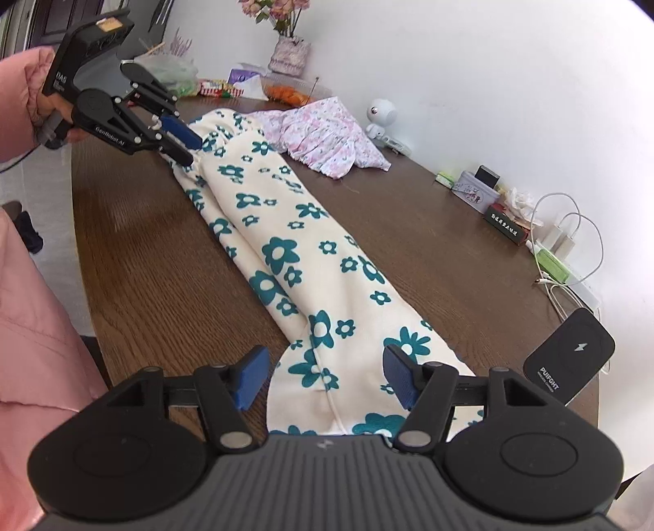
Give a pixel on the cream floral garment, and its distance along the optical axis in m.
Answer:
[294, 262], 0.219 m

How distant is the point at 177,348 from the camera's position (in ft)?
0.568

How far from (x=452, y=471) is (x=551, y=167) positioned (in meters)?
0.767

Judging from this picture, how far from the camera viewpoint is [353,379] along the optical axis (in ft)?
0.563

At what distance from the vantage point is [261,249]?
23.5 centimetres

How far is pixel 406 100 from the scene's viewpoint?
75.7 centimetres

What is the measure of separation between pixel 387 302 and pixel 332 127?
1.354 feet

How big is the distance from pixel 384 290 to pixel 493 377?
14.0 centimetres

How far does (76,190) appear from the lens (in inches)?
9.75

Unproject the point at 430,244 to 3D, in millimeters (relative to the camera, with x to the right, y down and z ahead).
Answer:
(141, -45, 400)

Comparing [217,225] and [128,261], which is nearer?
[128,261]

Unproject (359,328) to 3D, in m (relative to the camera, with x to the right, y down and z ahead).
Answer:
(0.021, 0.033, 0.196)

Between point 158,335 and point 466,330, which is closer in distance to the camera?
point 158,335

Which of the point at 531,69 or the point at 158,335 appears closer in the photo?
the point at 158,335

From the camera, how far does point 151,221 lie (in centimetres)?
25.2

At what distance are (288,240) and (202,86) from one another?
29.84 inches

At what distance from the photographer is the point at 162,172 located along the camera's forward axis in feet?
1.067

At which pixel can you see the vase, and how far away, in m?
[288,55], 0.886 m

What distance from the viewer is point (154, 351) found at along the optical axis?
6.47 inches

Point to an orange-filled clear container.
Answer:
[292, 90]
